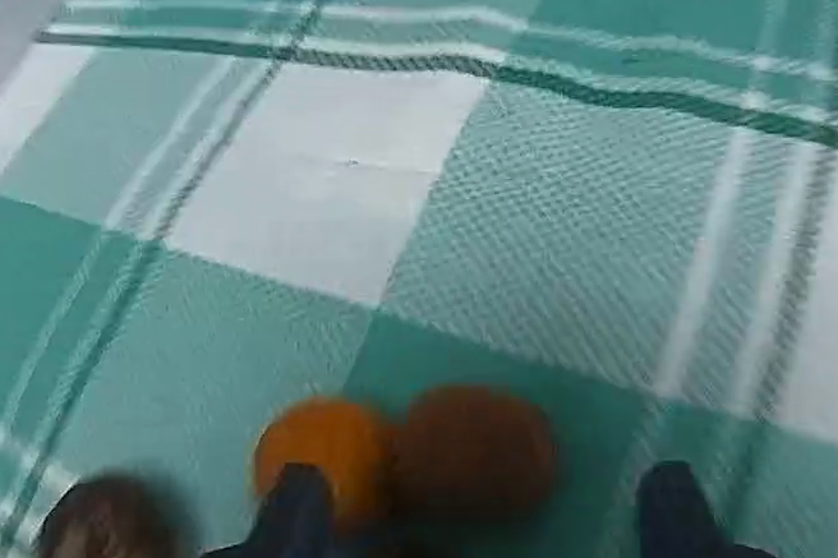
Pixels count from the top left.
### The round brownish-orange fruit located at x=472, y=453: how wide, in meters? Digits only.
0.031

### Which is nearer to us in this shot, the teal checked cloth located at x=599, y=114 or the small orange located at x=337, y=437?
small orange

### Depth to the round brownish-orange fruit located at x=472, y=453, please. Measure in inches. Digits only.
5.6

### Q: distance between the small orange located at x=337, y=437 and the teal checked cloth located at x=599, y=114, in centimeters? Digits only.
11.0

